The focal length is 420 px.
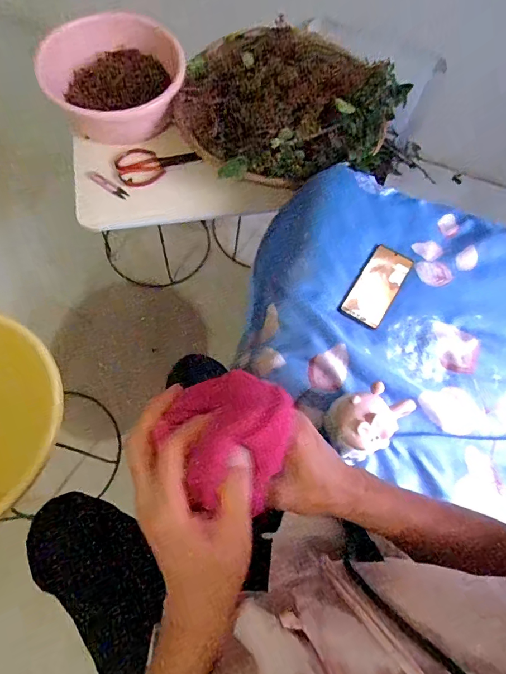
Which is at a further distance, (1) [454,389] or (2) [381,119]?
(2) [381,119]

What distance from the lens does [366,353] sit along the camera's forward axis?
701mm

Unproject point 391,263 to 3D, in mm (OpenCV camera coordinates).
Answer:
(252, -133, 759)

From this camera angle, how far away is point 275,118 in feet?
3.160

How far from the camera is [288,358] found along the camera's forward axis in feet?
2.329

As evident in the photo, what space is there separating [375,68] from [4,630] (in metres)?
1.632

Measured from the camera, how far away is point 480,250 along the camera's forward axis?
30.33 inches

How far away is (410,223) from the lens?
0.809 m

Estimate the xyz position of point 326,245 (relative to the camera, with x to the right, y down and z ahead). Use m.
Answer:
(0.139, -0.174, 0.790)

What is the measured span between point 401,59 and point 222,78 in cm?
81.3

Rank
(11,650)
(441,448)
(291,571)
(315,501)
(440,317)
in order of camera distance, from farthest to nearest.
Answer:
(11,650), (440,317), (441,448), (291,571), (315,501)

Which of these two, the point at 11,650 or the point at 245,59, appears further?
the point at 11,650

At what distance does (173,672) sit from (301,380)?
45.2 cm

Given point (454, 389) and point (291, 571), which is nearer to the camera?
point (291, 571)

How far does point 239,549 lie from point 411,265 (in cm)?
62.2

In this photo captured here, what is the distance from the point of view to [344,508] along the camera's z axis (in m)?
0.354

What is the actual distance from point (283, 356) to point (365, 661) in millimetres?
487

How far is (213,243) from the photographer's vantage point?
137.5 centimetres

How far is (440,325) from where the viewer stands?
72.6 centimetres

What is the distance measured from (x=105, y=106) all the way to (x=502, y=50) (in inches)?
47.04

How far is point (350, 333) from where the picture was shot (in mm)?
709

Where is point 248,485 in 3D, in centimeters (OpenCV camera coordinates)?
(-0.3, 10.2, 28.6)

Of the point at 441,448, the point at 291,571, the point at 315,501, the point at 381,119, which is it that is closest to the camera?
the point at 315,501
